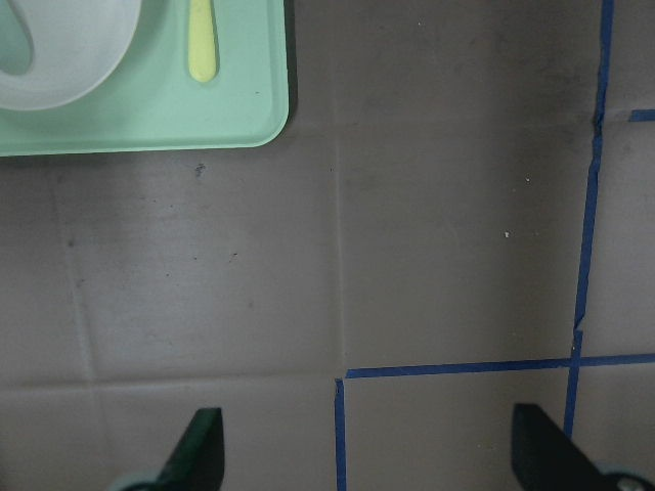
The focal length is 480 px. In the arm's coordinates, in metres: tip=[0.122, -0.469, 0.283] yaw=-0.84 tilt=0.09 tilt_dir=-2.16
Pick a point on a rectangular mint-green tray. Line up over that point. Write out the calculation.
Rectangular mint-green tray: pixel (148, 106)
Going straight down, the gripper lands at: (338, 252)
Offset right in the picture ≈ -0.157 m
Offset up in the picture ≈ 0.134 m
Picture right, in the arm's axes = (cos(yaw), sin(yaw)) = (cos(-0.84), sin(-0.84)) = (0.667, -0.745)
Picture up, in the arm's axes = (-sin(yaw), cos(yaw)) = (0.745, 0.667)
Move = offset right × picture right + offset up × picture up = -0.157 × (0.667, -0.745) + 0.134 × (0.745, 0.667) = (-0.005, 0.206) m
Goal = tip + move = (0.122, -0.469) + (-0.005, 0.206) = (0.117, -0.263) m
Distance to move = √((-0.005)² + 0.206²) = 0.206 m
Lined up to begin with (within 0.02 m)? 0.206 ≥ 0.02, so no
